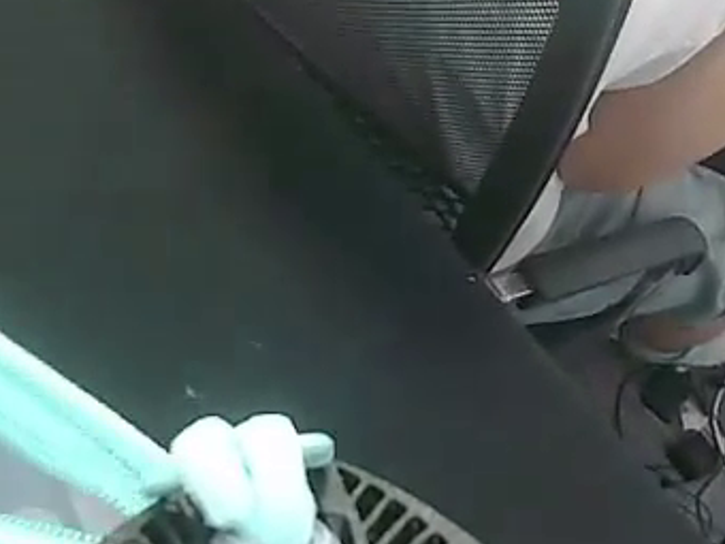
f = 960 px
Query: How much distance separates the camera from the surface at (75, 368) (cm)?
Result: ~39.1 cm.
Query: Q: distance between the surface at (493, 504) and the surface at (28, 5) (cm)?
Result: ~32.7 cm.
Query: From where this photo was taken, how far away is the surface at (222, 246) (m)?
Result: ~0.452 m.
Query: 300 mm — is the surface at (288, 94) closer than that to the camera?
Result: No.
